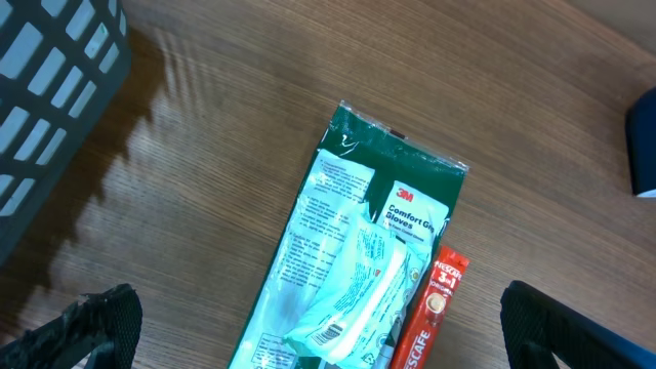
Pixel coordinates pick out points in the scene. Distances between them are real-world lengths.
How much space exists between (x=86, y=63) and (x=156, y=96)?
2.84 inches

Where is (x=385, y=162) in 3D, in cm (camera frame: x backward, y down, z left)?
(-29.6, -2.0, -5.1)

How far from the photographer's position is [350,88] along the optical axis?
0.32m

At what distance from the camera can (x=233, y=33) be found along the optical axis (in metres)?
0.30

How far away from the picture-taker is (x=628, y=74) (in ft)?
1.28

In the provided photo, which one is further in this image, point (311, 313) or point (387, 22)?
point (387, 22)

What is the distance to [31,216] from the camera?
0.810 feet

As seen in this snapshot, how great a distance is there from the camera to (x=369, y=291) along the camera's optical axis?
24.6 cm

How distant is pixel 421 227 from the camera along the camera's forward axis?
0.30 m

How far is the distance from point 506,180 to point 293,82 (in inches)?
9.25

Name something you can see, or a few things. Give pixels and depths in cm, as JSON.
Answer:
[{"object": "green glove pack", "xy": [358, 255], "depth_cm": 25.2}]

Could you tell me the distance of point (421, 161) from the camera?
1.002ft

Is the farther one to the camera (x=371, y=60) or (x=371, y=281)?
(x=371, y=60)

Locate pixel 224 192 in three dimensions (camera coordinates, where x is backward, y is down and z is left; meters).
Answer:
(-0.283, 0.006, 0.088)

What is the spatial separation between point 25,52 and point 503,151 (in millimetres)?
377

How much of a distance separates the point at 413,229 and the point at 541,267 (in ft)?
0.50

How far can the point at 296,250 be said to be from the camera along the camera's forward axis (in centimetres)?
27.1
